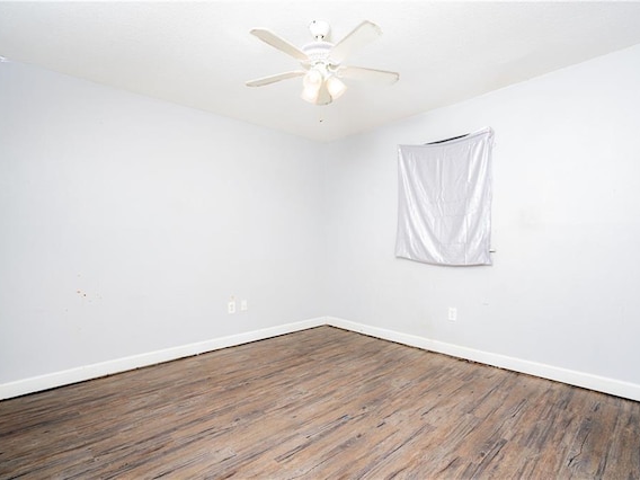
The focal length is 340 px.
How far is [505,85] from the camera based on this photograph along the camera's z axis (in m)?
2.85

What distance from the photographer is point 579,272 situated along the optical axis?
98.6 inches

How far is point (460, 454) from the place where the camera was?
1.74 meters

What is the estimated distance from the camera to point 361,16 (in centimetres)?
195

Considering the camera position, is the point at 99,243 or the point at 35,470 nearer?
the point at 35,470

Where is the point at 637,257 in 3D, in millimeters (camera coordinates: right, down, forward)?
(2148, 119, 2271)

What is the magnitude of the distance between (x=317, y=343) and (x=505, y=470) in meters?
2.30

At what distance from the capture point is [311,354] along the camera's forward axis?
3.35 meters

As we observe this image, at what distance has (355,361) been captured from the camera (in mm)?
3140

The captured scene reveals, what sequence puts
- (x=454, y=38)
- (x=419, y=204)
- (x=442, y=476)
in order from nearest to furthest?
1. (x=442, y=476)
2. (x=454, y=38)
3. (x=419, y=204)

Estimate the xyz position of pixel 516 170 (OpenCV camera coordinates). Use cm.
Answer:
(165, -58, 284)

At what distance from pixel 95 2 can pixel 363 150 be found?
2829mm

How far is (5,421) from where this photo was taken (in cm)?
211

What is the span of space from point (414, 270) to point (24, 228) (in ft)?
10.9

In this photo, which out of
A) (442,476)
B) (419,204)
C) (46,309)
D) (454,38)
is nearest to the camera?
(442,476)

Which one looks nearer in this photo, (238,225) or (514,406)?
(514,406)

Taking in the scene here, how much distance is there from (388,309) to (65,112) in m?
3.44

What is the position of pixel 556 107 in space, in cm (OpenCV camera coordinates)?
(183, -102, 261)

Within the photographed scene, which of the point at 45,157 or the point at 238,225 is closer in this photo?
the point at 45,157

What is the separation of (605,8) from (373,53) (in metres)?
1.32

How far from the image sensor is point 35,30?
217cm

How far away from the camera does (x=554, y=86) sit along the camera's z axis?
8.58ft

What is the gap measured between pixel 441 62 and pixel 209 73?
1753mm
